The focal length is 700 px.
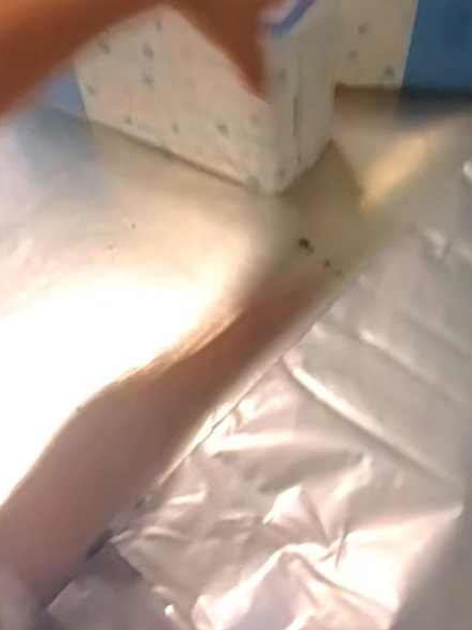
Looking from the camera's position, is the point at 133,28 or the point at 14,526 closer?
the point at 14,526

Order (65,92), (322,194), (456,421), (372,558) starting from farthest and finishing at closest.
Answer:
(65,92) > (322,194) > (456,421) > (372,558)

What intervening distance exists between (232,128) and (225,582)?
0.321 meters

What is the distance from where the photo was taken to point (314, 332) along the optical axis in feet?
1.597

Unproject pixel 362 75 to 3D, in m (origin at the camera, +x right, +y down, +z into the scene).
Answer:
(0.115, -0.218, 0.618)

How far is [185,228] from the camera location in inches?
22.29

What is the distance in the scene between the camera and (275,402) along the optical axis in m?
0.463

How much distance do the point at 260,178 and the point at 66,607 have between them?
1.102 feet

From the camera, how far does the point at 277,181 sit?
56.6 cm

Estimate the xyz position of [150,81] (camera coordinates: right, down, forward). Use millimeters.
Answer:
(-67, -184, 542)

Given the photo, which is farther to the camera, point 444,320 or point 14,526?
point 444,320

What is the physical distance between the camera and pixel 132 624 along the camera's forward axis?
0.411m

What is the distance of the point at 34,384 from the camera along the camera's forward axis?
0.520 metres

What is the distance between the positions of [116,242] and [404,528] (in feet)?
1.008

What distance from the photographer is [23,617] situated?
414 millimetres

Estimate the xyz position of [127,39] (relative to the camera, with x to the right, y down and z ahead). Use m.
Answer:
(-0.082, -0.207, 0.519)

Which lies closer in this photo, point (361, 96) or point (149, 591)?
point (149, 591)

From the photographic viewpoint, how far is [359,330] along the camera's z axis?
1.594 ft

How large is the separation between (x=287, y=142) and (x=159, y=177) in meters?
0.133

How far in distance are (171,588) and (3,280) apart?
0.868 ft

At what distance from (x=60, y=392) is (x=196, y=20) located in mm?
282

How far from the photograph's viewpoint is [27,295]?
21.30 inches

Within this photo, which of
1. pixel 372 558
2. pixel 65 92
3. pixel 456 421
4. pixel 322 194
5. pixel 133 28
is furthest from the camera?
pixel 65 92
